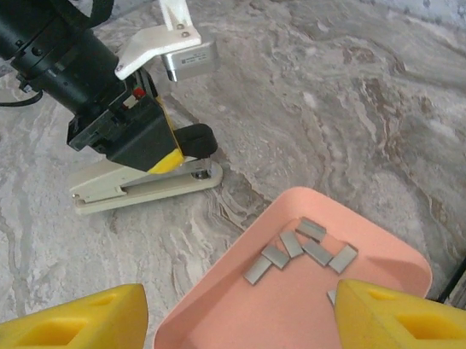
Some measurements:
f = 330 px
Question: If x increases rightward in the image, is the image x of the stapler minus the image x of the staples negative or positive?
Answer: Negative.

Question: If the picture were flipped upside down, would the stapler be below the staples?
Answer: Yes.

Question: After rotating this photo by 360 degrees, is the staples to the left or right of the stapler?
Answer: Right.

